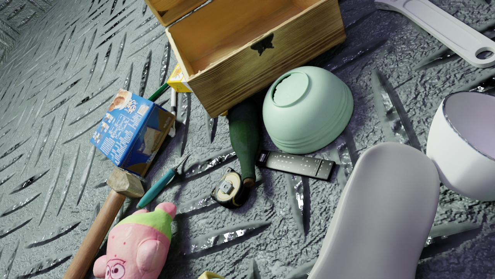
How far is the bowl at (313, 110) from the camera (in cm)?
56.3
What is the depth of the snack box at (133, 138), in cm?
82.8
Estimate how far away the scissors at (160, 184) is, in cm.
69.5
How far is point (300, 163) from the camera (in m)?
0.547
